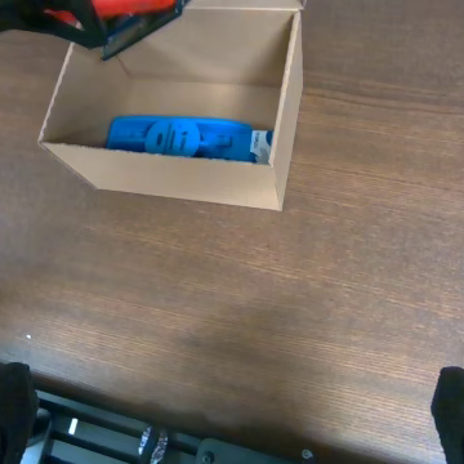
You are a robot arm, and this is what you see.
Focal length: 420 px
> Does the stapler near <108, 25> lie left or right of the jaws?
Left.
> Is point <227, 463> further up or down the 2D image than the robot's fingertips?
Down.
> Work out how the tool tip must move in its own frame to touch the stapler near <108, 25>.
Left by 3.5 in, then up by 3.2 in, then forward by 9.8 in.
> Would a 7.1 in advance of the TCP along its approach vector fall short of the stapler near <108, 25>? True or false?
True.
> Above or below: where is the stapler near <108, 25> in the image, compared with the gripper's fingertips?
Above.
